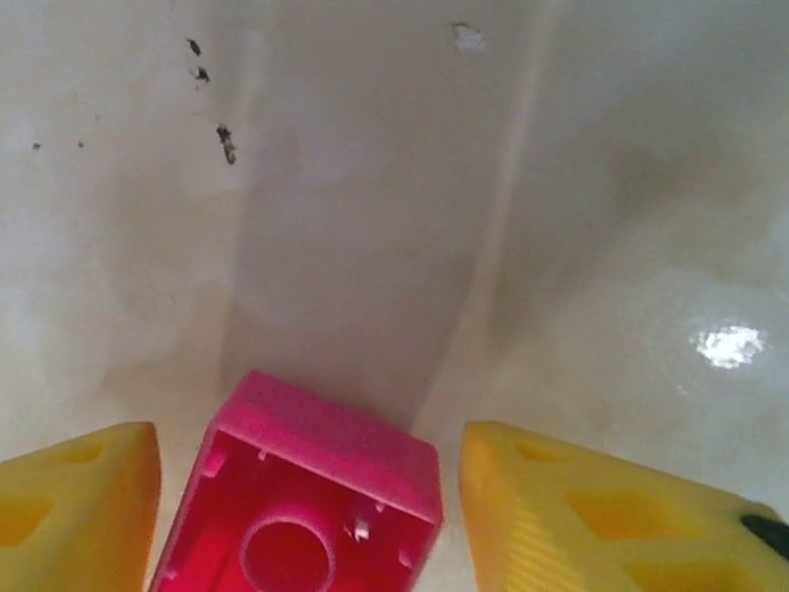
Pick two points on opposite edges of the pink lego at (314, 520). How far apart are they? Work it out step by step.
Actual size ≈ 3.2 cm
Opposite edges: (189, 476), (424, 560)
Size in the image = √((424 − 189)² + (560 − 476)²) = 250 px
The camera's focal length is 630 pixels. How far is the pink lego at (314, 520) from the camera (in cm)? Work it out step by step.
Distance = focal length × actual size ÷ size in the image = 630 × 3.2 ÷ 250 = 8.1 cm
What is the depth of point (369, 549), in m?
0.080
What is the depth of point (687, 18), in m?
0.087
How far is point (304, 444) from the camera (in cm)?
8.1
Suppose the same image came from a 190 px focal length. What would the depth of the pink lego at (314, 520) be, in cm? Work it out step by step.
Distance = focal length × actual size ÷ size in the image = 190 × 3.2 ÷ 250 = 2.4 cm
